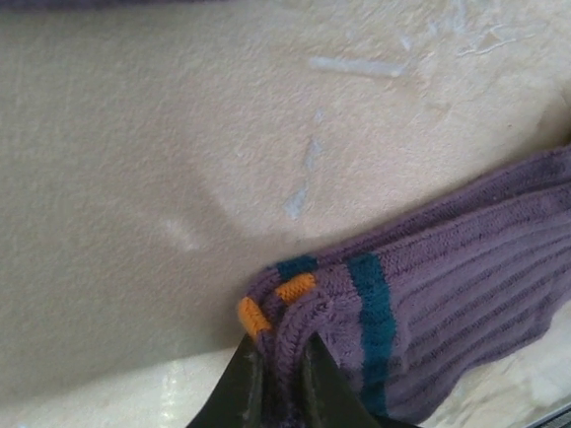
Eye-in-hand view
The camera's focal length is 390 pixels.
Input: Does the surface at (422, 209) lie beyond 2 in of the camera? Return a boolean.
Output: true
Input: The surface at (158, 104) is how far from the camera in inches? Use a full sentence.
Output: The estimated depth of the surface at (158, 104) from the camera is 2.6 in.
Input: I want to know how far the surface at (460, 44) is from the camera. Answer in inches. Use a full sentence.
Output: The depth of the surface at (460, 44) is 3.6 in.
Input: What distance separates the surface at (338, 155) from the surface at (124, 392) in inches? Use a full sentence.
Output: The estimated distance from the surface at (124, 392) to the surface at (338, 155) is 3.0 in.
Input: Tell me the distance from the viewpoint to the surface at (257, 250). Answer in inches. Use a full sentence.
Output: From the lens, the surface at (257, 250) is about 3.5 in away.
